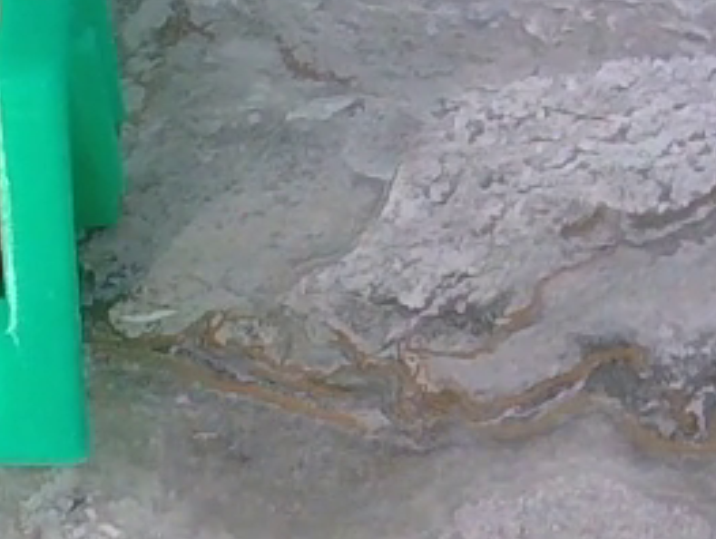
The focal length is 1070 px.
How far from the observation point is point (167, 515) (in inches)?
7.57

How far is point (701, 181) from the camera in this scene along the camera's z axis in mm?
227

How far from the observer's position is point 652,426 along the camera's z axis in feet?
0.677

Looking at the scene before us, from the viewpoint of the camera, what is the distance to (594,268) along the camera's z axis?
218mm

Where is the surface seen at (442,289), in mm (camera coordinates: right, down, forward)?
(16, 4, 213)

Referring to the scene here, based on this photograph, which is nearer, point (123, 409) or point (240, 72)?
point (123, 409)

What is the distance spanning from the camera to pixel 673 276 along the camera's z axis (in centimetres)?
21.8

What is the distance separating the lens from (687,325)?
0.704 feet

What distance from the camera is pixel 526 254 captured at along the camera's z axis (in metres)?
0.217

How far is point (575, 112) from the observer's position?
0.231 meters

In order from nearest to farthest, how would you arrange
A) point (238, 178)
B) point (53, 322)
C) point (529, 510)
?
point (53, 322) → point (529, 510) → point (238, 178)

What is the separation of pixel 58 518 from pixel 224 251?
0.199ft

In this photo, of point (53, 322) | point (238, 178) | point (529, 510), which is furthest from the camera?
point (238, 178)

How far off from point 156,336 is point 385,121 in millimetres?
66

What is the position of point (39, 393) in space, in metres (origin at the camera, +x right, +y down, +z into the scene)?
(-0.049, 0.019, 0.159)

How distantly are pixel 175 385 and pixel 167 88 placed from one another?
0.066 m

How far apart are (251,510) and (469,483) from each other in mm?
40

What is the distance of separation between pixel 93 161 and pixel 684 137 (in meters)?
0.124

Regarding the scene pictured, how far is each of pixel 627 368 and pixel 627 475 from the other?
20 mm

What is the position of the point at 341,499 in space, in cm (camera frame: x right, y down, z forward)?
(-0.4, 4.1, 19.6)

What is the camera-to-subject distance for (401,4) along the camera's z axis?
23.8 centimetres

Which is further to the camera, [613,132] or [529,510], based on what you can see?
[613,132]

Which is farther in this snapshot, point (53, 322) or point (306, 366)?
point (306, 366)
